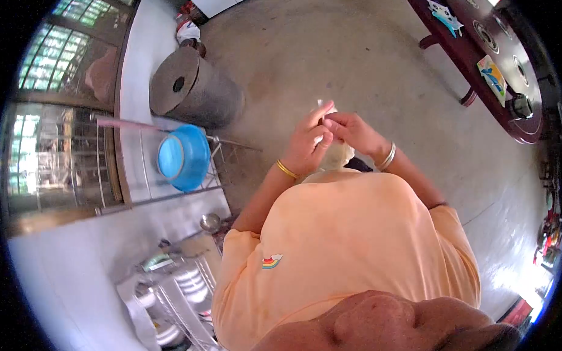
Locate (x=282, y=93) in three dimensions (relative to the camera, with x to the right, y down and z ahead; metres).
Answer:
(0.008, -0.681, 1.443)

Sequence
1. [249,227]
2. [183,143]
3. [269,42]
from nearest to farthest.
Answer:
[249,227] < [183,143] < [269,42]

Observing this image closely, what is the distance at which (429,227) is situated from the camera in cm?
18.4

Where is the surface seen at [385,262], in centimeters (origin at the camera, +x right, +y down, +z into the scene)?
(11.5, 9.5, 16.5)

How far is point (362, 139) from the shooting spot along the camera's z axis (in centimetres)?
31.7

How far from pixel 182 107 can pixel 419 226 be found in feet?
3.675

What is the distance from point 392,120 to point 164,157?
1568 millimetres

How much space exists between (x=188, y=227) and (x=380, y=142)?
3.847 feet

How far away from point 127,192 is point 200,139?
0.481 metres

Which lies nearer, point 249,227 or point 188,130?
point 249,227

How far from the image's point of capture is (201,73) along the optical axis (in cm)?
88.4

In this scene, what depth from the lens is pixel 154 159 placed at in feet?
2.983

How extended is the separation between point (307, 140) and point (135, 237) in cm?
86.4

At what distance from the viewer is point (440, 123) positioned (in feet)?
3.333

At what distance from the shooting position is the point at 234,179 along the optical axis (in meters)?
1.556

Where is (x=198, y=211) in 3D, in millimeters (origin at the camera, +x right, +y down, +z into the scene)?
(-597, 256, 1246)

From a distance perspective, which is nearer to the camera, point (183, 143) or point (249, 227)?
point (249, 227)

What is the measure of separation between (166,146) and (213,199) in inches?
27.99

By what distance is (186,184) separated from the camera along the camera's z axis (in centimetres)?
91.9

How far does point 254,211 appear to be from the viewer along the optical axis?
381 millimetres

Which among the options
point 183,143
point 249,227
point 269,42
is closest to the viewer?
point 249,227

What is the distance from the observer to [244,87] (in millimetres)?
1510
